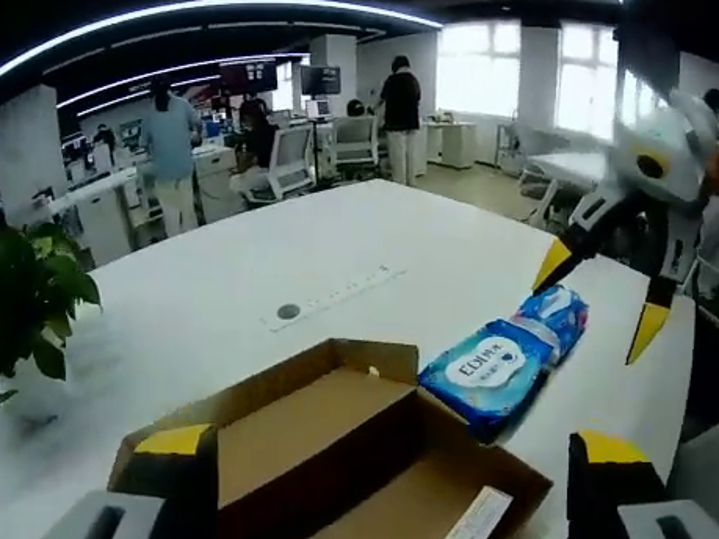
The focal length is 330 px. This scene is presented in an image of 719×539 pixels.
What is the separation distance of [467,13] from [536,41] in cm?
117.5

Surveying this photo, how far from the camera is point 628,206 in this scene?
196 mm

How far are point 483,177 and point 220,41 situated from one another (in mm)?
4867

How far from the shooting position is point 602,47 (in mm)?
2590

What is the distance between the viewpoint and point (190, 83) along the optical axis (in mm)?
4980

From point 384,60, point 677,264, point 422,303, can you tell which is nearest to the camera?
point 677,264

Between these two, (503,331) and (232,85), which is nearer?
(503,331)

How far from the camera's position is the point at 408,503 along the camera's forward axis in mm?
258

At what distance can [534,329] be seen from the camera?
404 millimetres

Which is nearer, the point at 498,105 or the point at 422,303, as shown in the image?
the point at 422,303

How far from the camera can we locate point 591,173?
164.9 cm

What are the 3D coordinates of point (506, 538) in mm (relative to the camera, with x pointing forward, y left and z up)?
(160, -99, -193)

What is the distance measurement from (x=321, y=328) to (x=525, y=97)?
4653 millimetres

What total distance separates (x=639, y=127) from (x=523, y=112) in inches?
184.39

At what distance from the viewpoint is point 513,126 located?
3968 millimetres

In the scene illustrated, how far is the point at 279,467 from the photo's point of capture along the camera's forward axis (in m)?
0.223

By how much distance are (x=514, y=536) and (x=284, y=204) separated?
105.3 cm

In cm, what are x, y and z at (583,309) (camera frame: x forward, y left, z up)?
(43.1, -35.0, -6.1)

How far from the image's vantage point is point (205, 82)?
198.13 inches

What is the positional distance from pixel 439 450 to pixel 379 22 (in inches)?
234.36

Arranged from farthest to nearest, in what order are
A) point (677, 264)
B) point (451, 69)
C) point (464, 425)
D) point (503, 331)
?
point (451, 69) → point (503, 331) → point (464, 425) → point (677, 264)

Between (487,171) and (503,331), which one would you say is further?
(487,171)

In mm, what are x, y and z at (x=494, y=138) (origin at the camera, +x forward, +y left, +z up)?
(4289, -1929, 1945)
